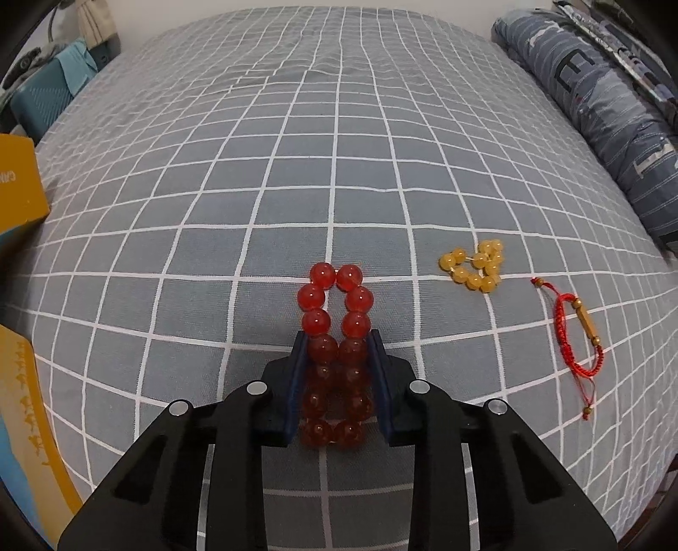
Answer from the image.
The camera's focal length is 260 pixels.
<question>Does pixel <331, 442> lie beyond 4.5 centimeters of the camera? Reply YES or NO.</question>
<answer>YES</answer>
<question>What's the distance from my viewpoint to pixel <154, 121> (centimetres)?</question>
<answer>23.2</answer>
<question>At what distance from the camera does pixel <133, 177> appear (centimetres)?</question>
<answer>17.5</answer>
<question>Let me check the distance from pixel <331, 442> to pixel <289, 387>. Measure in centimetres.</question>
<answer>4.4</answer>
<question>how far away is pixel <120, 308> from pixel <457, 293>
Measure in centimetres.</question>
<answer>20.3</answer>
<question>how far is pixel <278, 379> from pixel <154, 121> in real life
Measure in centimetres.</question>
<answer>35.8</answer>
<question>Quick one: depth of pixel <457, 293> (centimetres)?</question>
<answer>13.9</answer>
